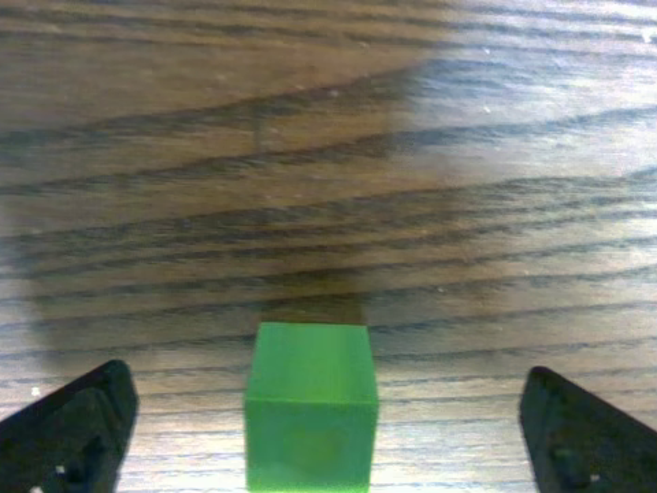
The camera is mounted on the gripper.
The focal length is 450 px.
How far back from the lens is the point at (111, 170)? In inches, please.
Close to 3.6 in.
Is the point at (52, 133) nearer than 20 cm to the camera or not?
Yes
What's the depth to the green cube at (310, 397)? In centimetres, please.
I'd estimate 8.4 cm.
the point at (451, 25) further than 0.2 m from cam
No
